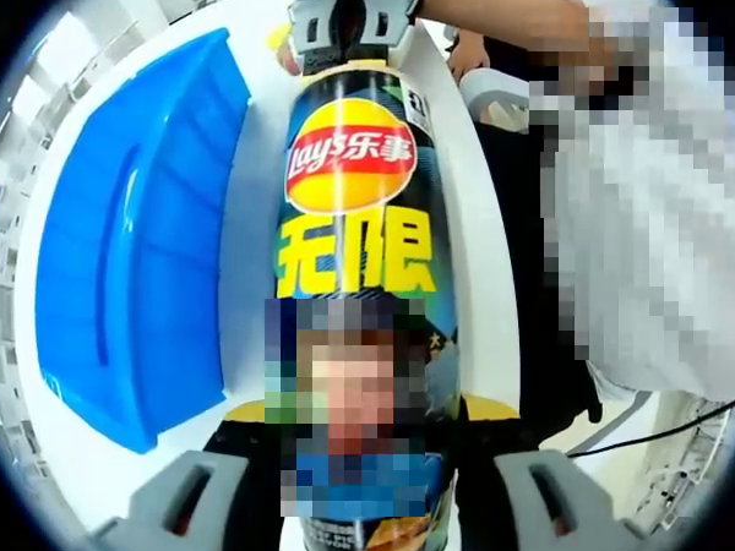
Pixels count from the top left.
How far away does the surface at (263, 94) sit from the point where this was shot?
approx. 15.8 centimetres

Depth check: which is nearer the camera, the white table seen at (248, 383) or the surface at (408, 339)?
the surface at (408, 339)

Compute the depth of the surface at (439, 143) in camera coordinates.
approx. 14.5 centimetres

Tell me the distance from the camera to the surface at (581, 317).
approx. 17.5 centimetres

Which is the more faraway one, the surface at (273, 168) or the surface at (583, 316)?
the surface at (583, 316)

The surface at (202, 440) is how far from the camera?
approx. 11.5 centimetres

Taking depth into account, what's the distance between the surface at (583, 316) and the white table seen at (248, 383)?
approx. 26.9 centimetres

